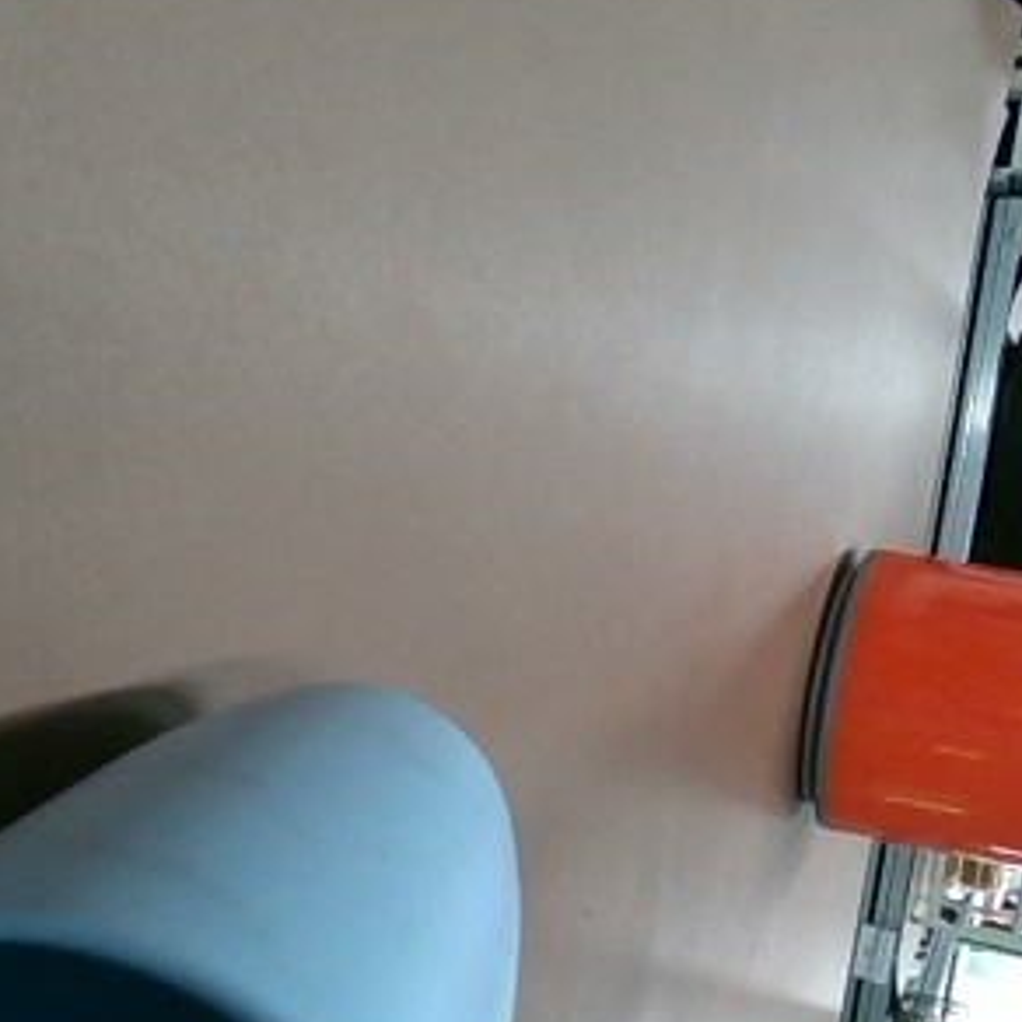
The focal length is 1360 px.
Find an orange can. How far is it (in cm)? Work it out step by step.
Pixel: (992, 712)
Edge pixels: (971, 852), (1020, 576)
Size in the image = sqrt((1020 - 971)**2 + (852 - 576)**2) = 280 px
True size ~ 16.4 cm
Distance from the camera = focal length * true size / size in the image = 1360 * 16.4 / 280 = 79.7 cm
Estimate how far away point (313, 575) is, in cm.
25.4
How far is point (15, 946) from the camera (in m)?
0.179
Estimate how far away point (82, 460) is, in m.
0.190
